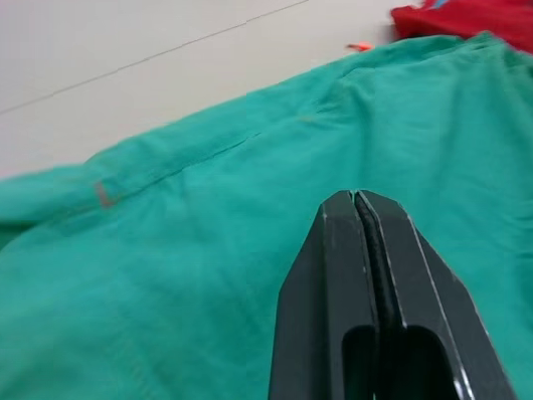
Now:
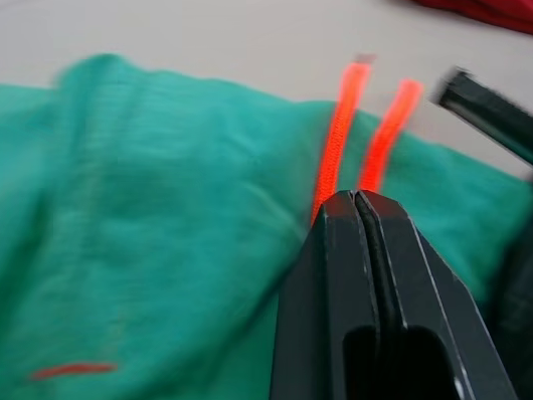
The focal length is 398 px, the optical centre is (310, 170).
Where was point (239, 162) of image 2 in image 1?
[283, 110]
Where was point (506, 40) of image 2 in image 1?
hidden
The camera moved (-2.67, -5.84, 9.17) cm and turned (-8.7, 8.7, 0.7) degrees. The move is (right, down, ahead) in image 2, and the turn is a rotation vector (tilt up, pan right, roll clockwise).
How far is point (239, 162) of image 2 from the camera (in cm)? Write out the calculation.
Match in image 1: (283, 110)
Lens distortion: small
Without the rotation = (283, 110) rotated by (8.7, -8.7, -0.7) degrees = (218, 45)
Disparity in y = 45 - 162 = -117 px
Pixels from centre = 45 - 170 = -125 px
Depth = (focal length * move down - pixels from centre * move ahead) / disparity = (398 * (-5.84) - (-125) * 9.17) / (-117) = (-2324.32 - (-1146.25)) / (-117) = -1178.07 / (-117) = 10.1 cm
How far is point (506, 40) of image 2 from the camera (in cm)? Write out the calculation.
Match in image 1: hidden, so can't triangulate
Depth: about 24.2 cm
